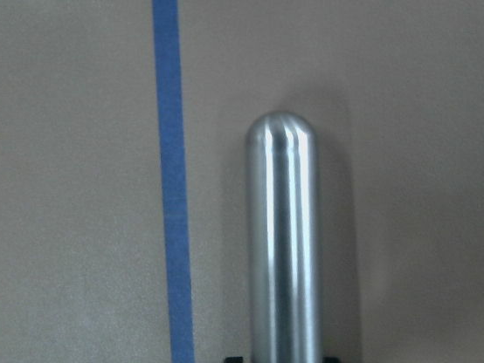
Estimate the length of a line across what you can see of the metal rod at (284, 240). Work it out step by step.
Real span ≈ 2.2 cm
Edge pixels: (250, 241), (316, 240)
Apparent span = √((316 − 250)² + (241 − 240)²) = 66 px
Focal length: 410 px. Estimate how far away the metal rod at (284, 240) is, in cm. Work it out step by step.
Distance = focal length × real span ÷ apparent span = 410 × 2.2 ÷ 66 = 13.7 cm
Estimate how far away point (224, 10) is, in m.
0.145
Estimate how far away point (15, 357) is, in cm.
18.1
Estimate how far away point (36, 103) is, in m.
0.164
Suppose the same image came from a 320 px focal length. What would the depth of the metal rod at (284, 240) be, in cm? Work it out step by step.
Distance = focal length × real span ÷ apparent span = 320 × 2.2 ÷ 66 = 10.7 cm
